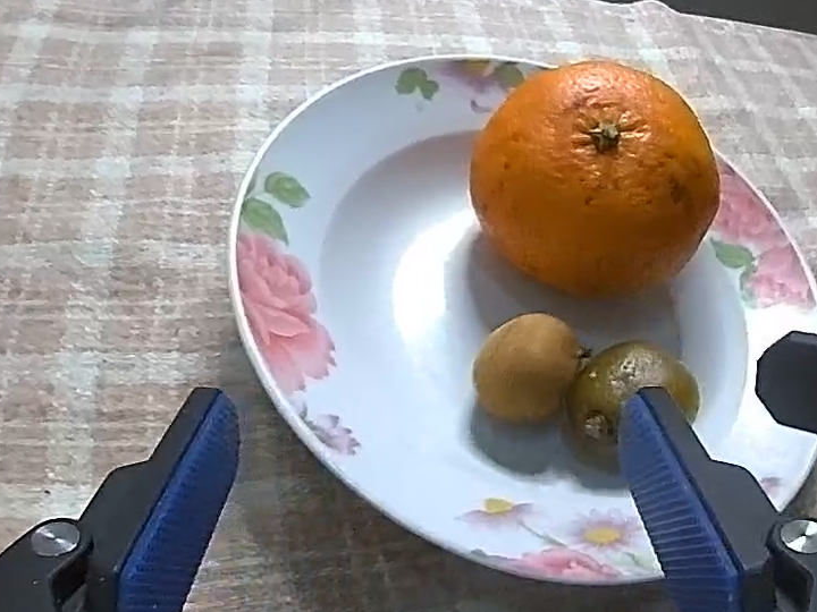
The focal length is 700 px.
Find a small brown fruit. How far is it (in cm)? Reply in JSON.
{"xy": [529, 362], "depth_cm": 16.6}
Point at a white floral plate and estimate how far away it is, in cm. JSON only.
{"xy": [371, 289], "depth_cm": 19.6}
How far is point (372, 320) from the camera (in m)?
0.188
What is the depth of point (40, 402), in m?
0.159
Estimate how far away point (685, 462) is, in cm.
9.2
